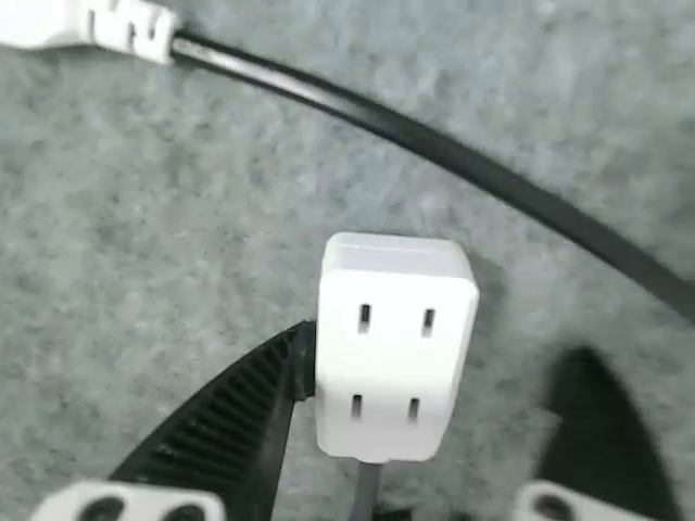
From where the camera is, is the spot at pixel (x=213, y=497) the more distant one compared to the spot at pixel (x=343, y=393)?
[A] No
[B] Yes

A

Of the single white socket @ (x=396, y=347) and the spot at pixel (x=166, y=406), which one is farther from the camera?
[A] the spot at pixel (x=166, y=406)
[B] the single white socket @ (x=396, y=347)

A

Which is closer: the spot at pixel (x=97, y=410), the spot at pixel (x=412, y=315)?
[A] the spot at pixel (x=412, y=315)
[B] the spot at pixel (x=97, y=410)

A

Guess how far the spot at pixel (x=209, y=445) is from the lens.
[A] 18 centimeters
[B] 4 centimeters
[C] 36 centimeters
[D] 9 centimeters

D

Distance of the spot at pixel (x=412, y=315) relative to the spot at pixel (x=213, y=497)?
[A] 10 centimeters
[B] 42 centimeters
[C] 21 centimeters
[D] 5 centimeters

D

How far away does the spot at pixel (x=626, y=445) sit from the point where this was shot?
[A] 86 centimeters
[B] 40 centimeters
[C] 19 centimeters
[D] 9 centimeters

D

